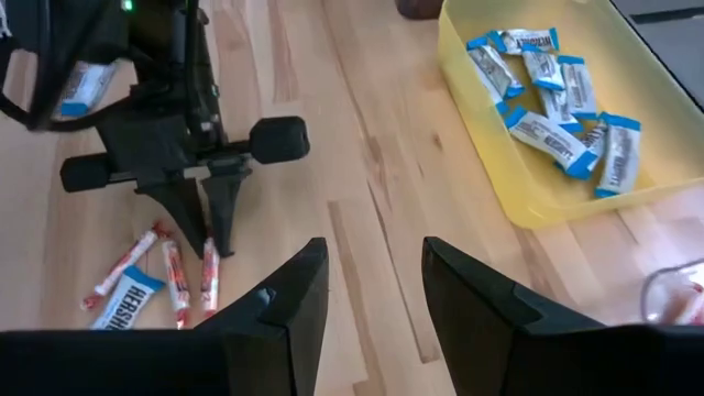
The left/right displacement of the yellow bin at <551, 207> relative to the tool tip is fourteen centimetres right.
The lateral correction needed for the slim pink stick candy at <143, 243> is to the left.
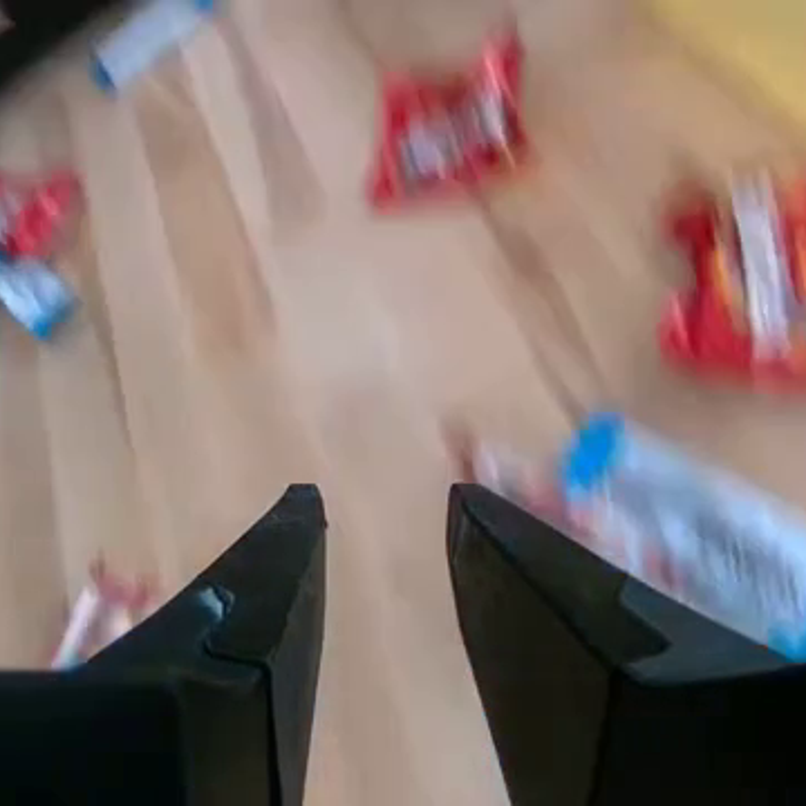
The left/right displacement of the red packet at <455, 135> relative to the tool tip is four centimetres right.
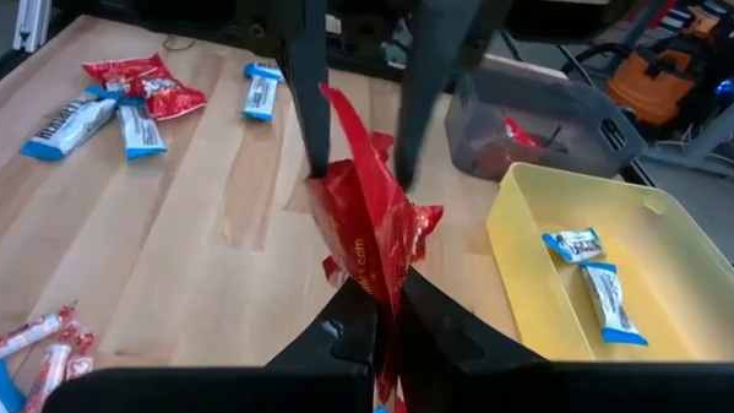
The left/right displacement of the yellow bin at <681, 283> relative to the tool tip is thirty centimetres right.
